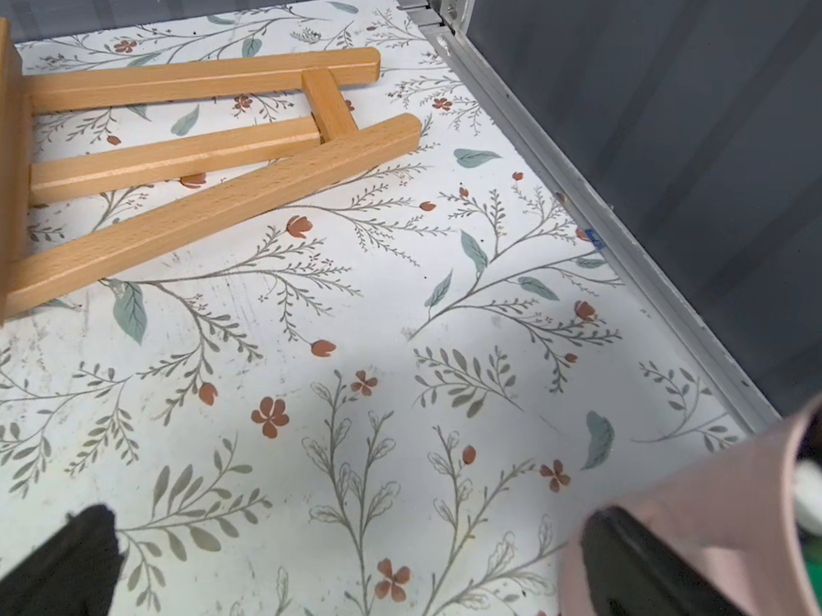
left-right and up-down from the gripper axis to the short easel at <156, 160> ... 0.12 meters left, then 0.01 meters up
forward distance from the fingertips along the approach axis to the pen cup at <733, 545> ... 0.01 meters
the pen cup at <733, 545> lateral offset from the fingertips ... 0.09 meters right
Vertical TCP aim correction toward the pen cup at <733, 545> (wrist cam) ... Down
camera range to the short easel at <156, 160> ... 0.28 meters
